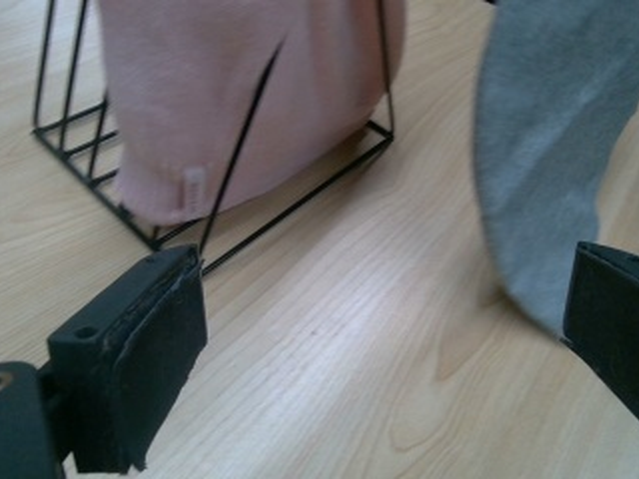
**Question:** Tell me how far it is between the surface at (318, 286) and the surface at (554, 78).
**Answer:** The segment joining the surface at (318, 286) and the surface at (554, 78) has a length of 15.5 cm.

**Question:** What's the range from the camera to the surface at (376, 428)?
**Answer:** The surface at (376, 428) is at a depth of 20.4 cm.

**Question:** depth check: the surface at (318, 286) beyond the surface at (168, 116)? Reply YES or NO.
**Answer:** YES.

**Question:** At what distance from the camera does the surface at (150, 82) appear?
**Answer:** The estimated depth of the surface at (150, 82) from the camera is 18.0 cm.

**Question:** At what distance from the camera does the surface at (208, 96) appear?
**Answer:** The range from the camera to the surface at (208, 96) is 18.5 cm.

